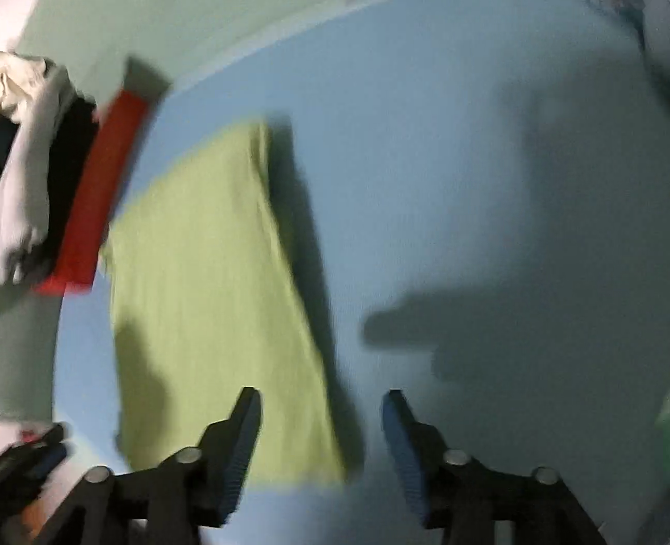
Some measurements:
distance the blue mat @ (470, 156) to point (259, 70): 0.27 metres.
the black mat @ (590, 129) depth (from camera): Not in this picture.
